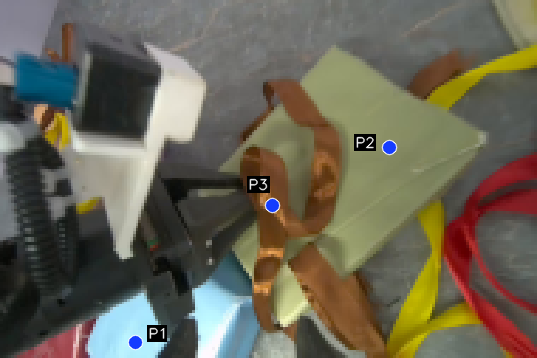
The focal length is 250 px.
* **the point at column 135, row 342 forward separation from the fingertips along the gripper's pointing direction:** 7.9 cm
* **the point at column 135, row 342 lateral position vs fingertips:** left by 9.6 cm
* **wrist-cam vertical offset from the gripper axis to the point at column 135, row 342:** down by 12.2 cm
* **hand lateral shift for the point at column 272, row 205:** right by 1.7 cm
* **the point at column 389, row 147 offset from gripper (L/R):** right by 9.7 cm
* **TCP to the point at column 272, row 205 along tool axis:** 8.0 cm
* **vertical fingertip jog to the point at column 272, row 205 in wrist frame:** up by 0.7 cm
